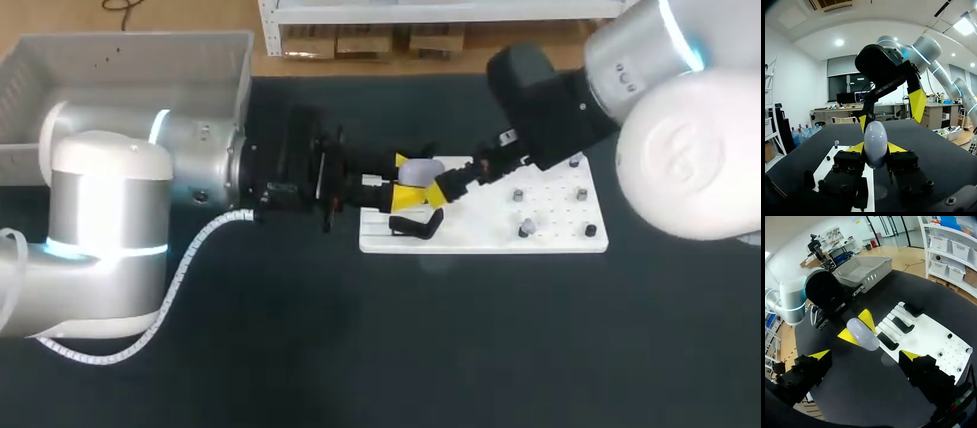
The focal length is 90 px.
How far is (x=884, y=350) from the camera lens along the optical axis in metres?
0.244

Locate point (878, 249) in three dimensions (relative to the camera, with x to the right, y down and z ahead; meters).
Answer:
(0.312, -2.891, 2.891)

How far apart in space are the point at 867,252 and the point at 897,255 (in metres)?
1.484

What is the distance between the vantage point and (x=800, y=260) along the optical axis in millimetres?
2138

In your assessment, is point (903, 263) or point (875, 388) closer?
point (875, 388)

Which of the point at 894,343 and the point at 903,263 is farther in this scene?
the point at 903,263

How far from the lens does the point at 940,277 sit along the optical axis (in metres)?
1.074

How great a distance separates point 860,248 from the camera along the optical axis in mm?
3408

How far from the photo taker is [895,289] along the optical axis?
0.352m

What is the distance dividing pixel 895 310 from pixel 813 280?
0.795 ft

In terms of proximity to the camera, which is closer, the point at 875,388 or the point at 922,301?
the point at 875,388

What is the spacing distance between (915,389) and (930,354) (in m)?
0.095

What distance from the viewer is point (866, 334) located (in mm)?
116

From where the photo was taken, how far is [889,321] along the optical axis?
277 millimetres

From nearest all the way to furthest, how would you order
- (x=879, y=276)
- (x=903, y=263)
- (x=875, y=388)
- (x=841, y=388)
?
1. (x=875, y=388)
2. (x=841, y=388)
3. (x=879, y=276)
4. (x=903, y=263)

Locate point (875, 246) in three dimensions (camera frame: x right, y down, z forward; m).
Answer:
(0.249, -3.337, 3.119)

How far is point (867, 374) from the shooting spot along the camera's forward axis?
22.3cm

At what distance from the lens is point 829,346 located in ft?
1.022

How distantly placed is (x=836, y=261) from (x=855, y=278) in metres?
3.188

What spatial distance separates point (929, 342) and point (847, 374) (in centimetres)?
24.5

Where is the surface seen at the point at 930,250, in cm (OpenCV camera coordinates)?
(86.2, -101.4, 83.7)

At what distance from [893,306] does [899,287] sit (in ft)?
0.341

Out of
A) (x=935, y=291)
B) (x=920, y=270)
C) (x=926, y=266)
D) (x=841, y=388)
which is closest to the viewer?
(x=841, y=388)
